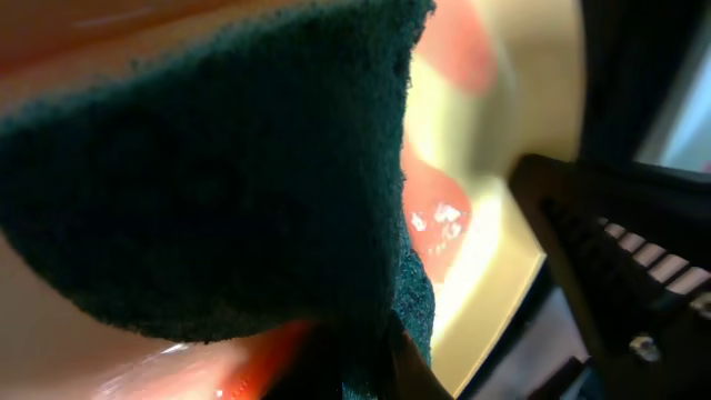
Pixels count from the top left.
What's the depth to point (583, 167)? Measure in millimeters. Just the number.
103
Seen from the camera, which is farther off, point (578, 205) or point (678, 380)?
point (578, 205)
Has point (551, 219) got more than 54 mm of space between it and the camera?
yes
Measure how far point (678, 380) and point (583, 167) are from each other. Measure in millimeters. Just the number.
56
